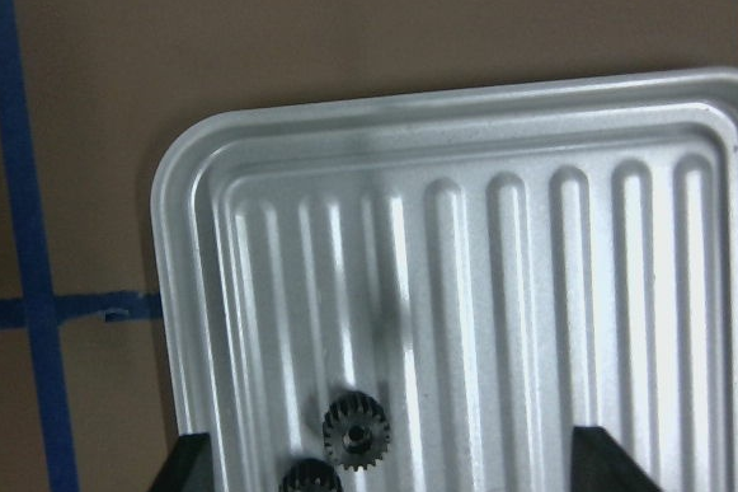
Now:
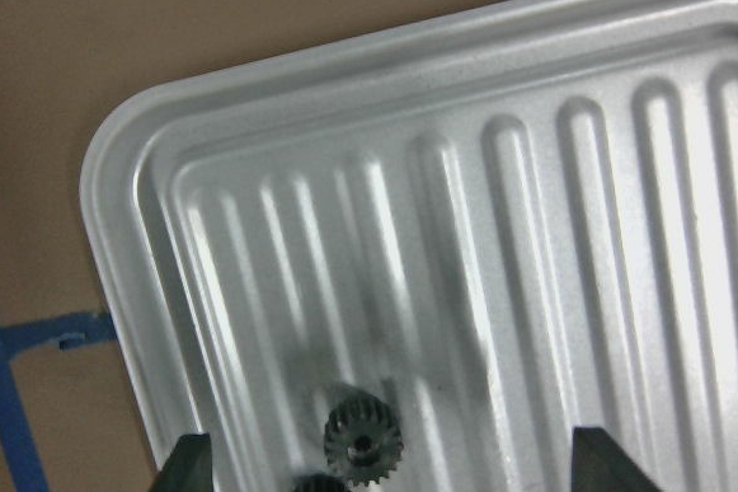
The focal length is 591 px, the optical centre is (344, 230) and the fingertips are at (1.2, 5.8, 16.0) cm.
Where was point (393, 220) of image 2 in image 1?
[405, 247]
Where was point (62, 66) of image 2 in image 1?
[150, 84]
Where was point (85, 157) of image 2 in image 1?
[161, 160]
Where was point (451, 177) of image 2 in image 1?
[458, 218]
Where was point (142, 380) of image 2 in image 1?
[176, 355]
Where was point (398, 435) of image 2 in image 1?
[388, 430]
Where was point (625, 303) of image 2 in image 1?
[589, 341]
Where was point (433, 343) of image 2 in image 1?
[426, 356]
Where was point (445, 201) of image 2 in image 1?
[450, 237]
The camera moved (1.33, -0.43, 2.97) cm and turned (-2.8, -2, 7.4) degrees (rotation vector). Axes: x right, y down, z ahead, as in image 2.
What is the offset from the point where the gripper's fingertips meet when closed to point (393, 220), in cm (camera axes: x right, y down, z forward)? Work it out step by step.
In image 1: (405, 247)
Lens distortion: small
Without the rotation = (405, 247) rotated by (2.8, 2, -7.4) degrees = (426, 209)
Disparity in x = 426 - 393 = 33 px
Pixels from centre = 426 - 344 = 82 px
Depth = (focal length * move right - pixels from centre * move ahead) / disparity = (591 * 1.33 - 82 * 2.97) / 33 = (786.03 - 243.54) / 33 = 542.49 / 33 = 16.4 cm
Right of the camera = (x - centre x) * depth / focal length = (393 - 344) * 16.4 / 591 = 1.4 cm
Down from the camera = (y - centre y) * depth / focal length = (220 - 230) * 16.4 / 591 = -0.3 cm
Offset = (right, down, depth) - fingertips = (1.4, -0.3, 16.4) - (1.2, 5.8, 16.0) = (0.2, -6.1, 0.4) cm
If I closed now, would that point be between the fingertips? no
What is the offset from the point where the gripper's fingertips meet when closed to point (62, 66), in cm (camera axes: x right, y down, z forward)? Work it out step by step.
In image 1: (150, 84)
Lens distortion: small
Without the rotation = (150, 84) rotated by (2.8, 2, -7.4) degrees = (151, 80)
Disparity in x = 151 - 62 = 89 px
Pixels from centre = 151 - 344 = -193 px
Depth = (focal length * move right - pixels from centre * move ahead) / disparity = (591 * 1.33 - (-193) * 2.97) / 89 = (786.03 - (-573.21)) / 89 = 1359.24 / 89 = 15.3 cm
Right of the camera = (x - centre x) * depth / focal length = (62 - 344) * 15.3 / 591 = -7.3 cm
Down from the camera = (y - centre y) * depth / focal length = (66 - 230) * 15.3 / 591 = -4.2 cm
Offset = (right, down, depth) - fingertips = (-7.3, -4.2, 15.3) - (1.2, 5.8, 16.0) = (-8.5, -10.0, -0.7) cm
If I closed now, would that point be between the fingertips? no
